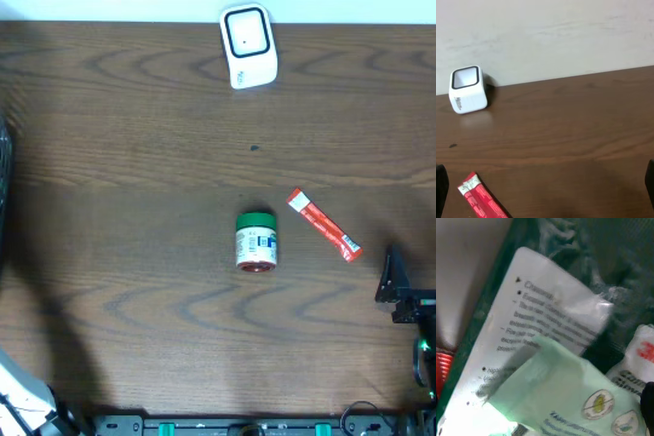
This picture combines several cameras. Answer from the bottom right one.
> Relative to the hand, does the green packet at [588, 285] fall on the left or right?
right
